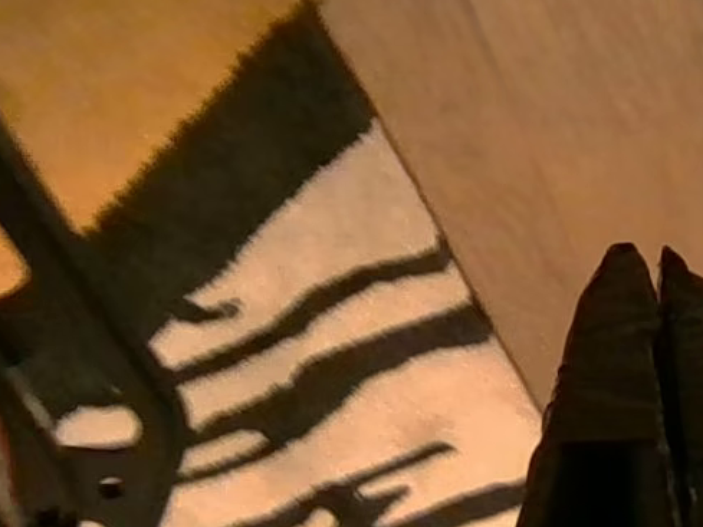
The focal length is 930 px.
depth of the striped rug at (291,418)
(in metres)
0.736
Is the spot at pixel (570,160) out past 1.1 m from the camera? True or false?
False.
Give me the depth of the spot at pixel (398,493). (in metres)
0.768
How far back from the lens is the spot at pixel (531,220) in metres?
0.653
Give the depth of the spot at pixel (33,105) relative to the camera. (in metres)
0.629
